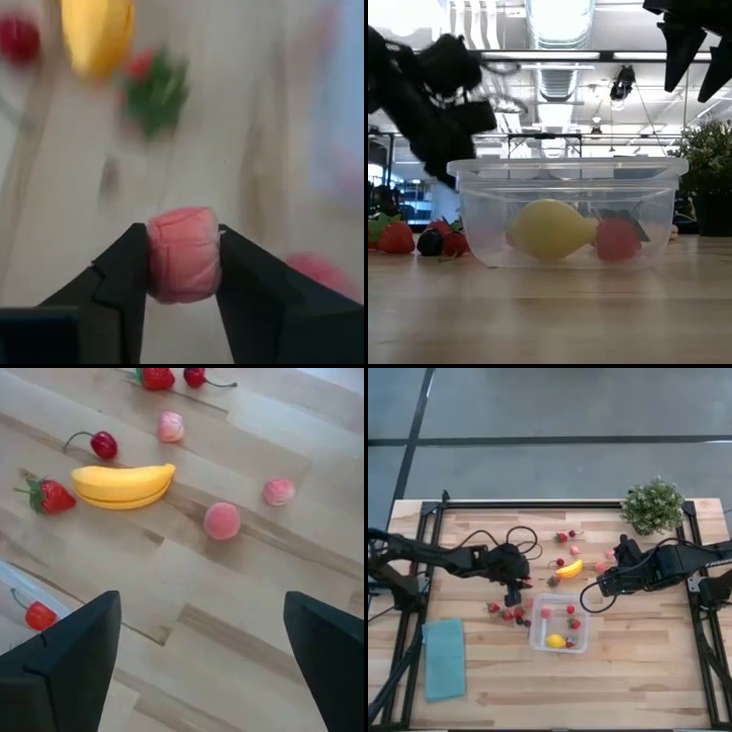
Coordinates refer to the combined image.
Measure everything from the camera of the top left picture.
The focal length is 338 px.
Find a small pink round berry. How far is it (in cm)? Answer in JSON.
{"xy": [182, 254], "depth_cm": 9.2}
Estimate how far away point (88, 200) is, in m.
0.155
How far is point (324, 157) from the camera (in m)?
0.171
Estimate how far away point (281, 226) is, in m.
0.157
